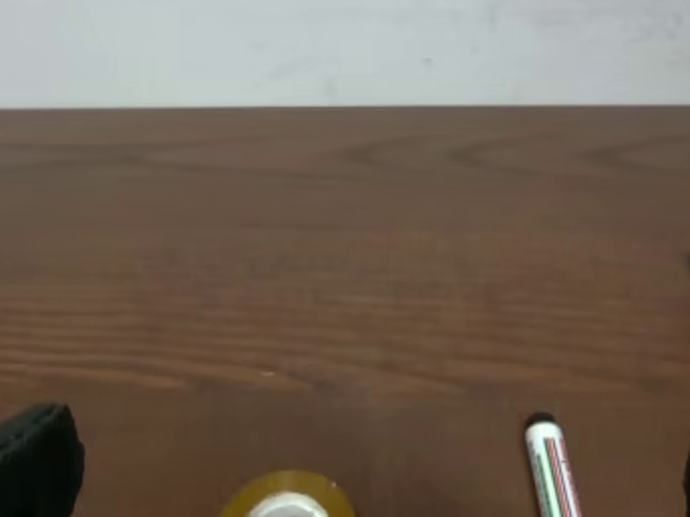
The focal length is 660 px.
Prompt: Which side of the tape seen at (288, 495), right or left as the camera sees it, would you poke so that it slides closer to the marker seen at (544, 439)?
Response: left

Prompt: If this photo were printed on thin paper and held up to a light, would the tape seen at (288, 495) look to the right or left of the marker seen at (544, 439) when seen from the front?
Response: left

